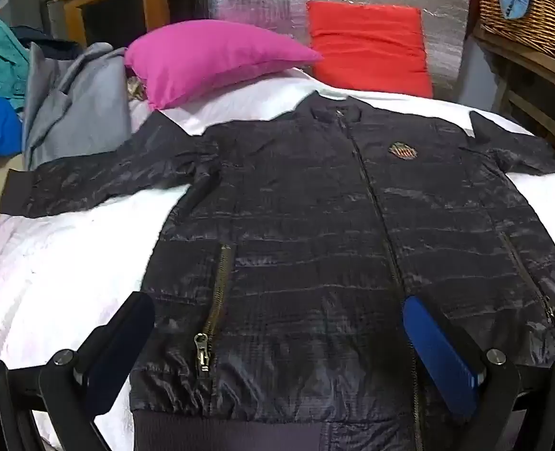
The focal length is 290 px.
When you look at this photo, can you tell me which of the two, point (217, 210) or point (24, 187), is positioned farther away from the camera that took it?
point (24, 187)

Checking: how far is the jacket at (301, 241) from my camera right now (cm)? Digits only.
30.6

How far is the jacket at (301, 241) to the bed at (38, 264) (cm)? Digits only.
36.2

Point (87, 18) and the bed at (38, 264): which is further from the camera?
point (87, 18)

